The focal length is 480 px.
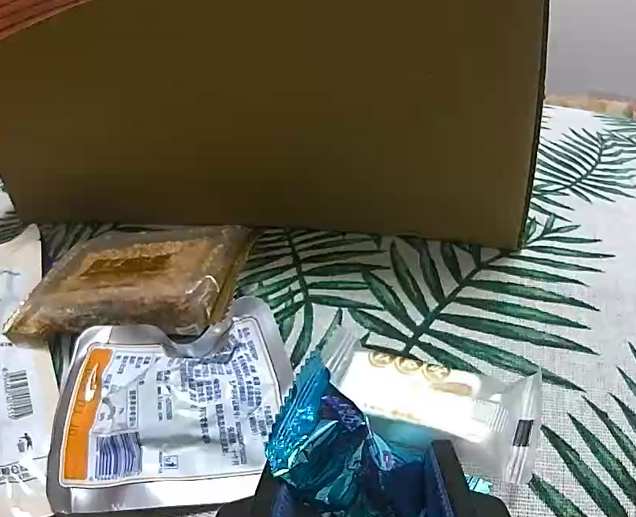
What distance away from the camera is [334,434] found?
0.337ft

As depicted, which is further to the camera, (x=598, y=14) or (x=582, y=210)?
(x=598, y=14)

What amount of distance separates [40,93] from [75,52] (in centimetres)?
3.9

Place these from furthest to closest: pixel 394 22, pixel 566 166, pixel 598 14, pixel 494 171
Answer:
pixel 598 14
pixel 566 166
pixel 494 171
pixel 394 22

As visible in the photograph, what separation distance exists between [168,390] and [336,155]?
111 mm

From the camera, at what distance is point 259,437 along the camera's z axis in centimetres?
12.4

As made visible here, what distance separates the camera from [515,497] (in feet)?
0.357

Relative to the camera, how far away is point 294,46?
0.547ft

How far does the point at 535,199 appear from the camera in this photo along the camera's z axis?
227mm

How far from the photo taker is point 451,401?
0.408ft

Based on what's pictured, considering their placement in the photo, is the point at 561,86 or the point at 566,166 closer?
the point at 566,166

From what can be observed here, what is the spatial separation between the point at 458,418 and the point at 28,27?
0.248m

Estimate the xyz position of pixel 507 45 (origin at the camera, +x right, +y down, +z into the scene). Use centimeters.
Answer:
(6.1, -7.4, 14.3)

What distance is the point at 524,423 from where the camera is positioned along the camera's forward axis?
0.398 ft

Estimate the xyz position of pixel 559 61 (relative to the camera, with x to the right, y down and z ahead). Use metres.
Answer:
(0.939, -0.834, 1.672)

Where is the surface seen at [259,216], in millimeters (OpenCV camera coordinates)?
(-27, -20, 225)

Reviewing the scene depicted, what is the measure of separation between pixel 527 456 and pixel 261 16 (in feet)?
0.554

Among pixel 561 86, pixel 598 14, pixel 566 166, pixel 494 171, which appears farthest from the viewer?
pixel 561 86

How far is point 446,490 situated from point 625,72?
2092 millimetres

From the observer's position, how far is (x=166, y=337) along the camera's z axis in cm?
15.7

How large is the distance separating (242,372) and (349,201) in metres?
0.094

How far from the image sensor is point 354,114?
0.178 meters

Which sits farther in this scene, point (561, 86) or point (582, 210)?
point (561, 86)
